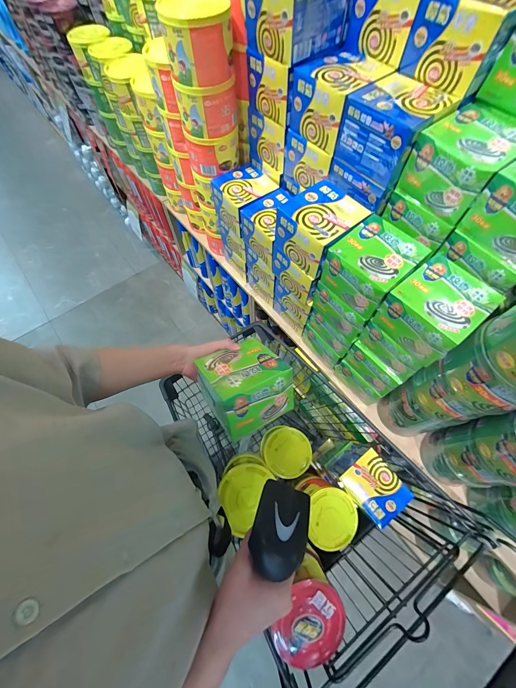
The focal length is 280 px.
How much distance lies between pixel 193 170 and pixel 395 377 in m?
0.750

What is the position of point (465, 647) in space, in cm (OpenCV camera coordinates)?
(81.0, 118.7, 108.5)

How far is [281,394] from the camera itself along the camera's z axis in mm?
488

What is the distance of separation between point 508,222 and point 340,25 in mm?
480

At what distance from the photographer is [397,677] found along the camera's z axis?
3.854ft

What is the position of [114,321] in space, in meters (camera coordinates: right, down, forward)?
(-1.031, -0.165, 1.995)

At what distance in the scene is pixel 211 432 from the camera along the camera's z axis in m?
1.057

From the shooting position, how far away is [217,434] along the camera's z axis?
1.055 meters

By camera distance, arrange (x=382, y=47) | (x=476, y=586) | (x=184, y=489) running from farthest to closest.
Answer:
1. (x=476, y=586)
2. (x=382, y=47)
3. (x=184, y=489)

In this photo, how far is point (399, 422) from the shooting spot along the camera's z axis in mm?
710

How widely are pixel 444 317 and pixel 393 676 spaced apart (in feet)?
5.450

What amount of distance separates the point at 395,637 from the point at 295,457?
1.344 ft

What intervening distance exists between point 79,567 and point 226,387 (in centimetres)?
27.5

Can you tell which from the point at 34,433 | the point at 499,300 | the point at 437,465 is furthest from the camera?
the point at 437,465

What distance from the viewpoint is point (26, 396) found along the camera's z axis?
268 mm

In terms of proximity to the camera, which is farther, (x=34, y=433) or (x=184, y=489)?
(x=184, y=489)

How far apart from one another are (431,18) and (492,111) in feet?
0.566

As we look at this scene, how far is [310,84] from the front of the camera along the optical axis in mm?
506

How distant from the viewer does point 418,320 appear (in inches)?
18.20

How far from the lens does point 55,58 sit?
3.943 ft

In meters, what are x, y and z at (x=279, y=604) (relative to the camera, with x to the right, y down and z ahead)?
(0.025, 0.303, 0.323)

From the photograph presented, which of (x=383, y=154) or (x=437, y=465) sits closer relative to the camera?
(x=383, y=154)

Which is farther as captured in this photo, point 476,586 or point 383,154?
point 476,586
